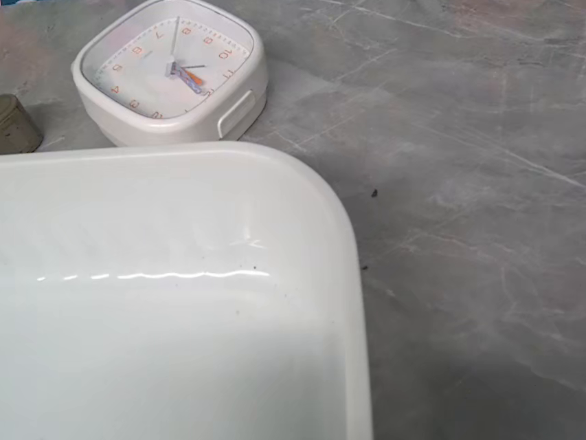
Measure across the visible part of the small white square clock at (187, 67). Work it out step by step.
Real size ≈ 10.3 cm
Endpoints: (73, 76), (266, 62)
Size in pixels = √((266 − 73)² + (76 − 62)²) = 194 px
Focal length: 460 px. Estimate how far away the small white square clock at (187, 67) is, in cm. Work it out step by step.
Distance from the camera = focal length × real size ÷ size in pixels = 460 × 10.3 ÷ 194 = 24.4 cm
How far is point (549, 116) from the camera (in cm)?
24.9
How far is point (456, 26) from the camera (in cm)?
30.9
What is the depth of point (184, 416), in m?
0.174
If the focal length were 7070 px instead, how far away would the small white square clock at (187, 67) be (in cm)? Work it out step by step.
Distance from the camera = focal length × real size ÷ size in pixels = 7070 × 10.3 ÷ 194 = 375.4 cm
